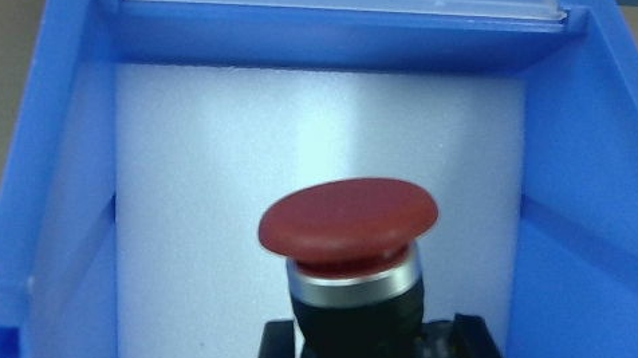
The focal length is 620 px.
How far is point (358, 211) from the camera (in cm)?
14.0
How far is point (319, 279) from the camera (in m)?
0.134
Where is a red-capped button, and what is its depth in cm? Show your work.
Location: (343, 228)
Edge pixels: (260, 241), (437, 214)
Apparent size = √((437 − 260)² + (241 − 214)²) = 179 px
Actual size ≈ 4.1 cm
Distance = focal length × actual size / apparent size = 620 × 4.1 / 179 = 14.2 cm
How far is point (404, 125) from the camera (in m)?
0.267
